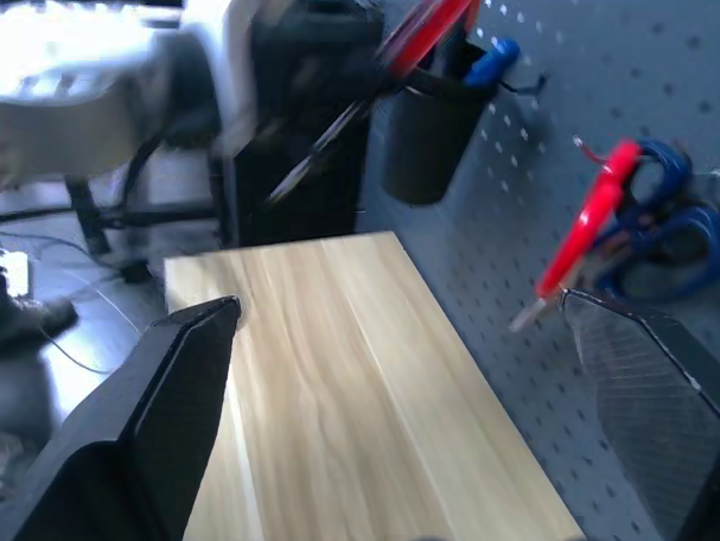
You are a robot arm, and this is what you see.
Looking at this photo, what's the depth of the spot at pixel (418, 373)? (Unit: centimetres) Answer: 45.5 cm.
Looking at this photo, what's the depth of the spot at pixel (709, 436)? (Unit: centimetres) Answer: 6.3 cm.
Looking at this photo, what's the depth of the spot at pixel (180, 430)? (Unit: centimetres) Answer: 7.4 cm.
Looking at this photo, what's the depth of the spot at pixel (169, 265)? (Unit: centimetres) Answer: 54.3 cm.
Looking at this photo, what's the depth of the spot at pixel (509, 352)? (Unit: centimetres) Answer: 42.0 cm.
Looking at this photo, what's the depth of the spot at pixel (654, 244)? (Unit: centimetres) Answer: 23.4 cm.
